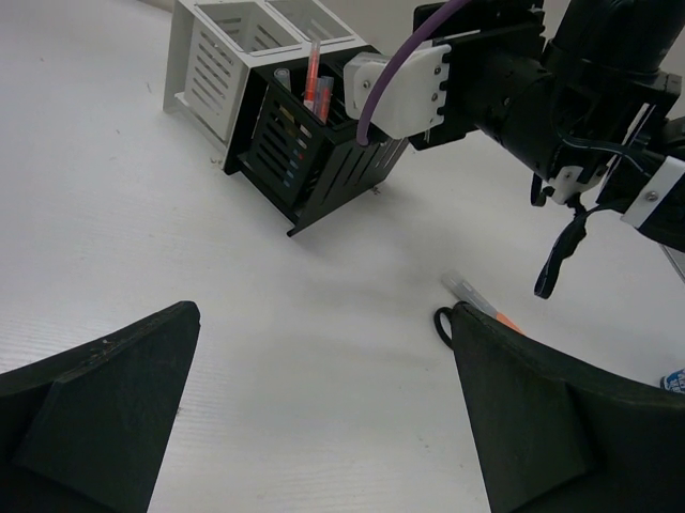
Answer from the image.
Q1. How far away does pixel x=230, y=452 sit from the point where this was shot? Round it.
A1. about 30 cm

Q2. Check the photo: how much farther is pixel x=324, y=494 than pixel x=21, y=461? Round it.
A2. about 24 cm

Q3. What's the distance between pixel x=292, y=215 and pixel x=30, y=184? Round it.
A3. about 24 cm

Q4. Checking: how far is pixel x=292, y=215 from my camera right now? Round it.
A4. about 45 cm

